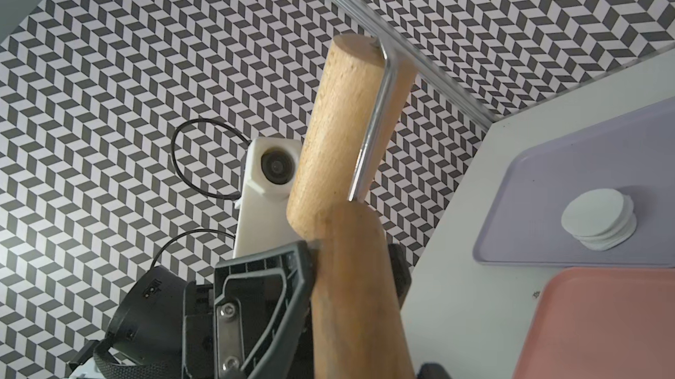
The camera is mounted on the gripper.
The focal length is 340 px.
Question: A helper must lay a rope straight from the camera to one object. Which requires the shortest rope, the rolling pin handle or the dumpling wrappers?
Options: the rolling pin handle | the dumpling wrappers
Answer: the rolling pin handle

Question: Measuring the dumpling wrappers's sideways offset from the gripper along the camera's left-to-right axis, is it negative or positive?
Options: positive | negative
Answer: positive

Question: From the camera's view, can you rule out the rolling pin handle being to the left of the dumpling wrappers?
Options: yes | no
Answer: no

